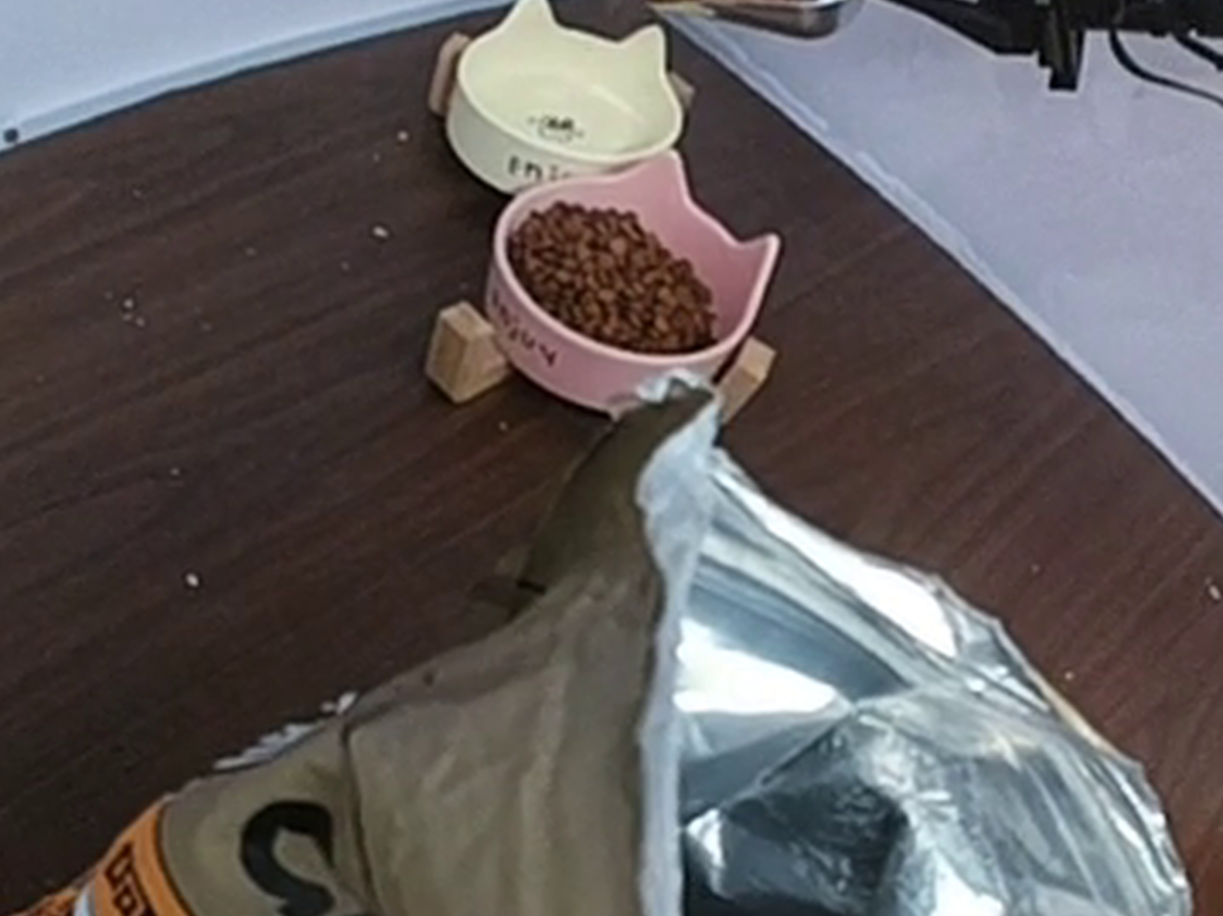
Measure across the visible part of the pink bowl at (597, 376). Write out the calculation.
True size ≈ 14.0 cm
Edges: (492, 319), (776, 248)
Size in the image = √((776 − 492)² + (319 − 248)²) = 293 px
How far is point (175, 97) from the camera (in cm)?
56.9
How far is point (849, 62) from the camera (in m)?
0.768
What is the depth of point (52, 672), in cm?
37.9
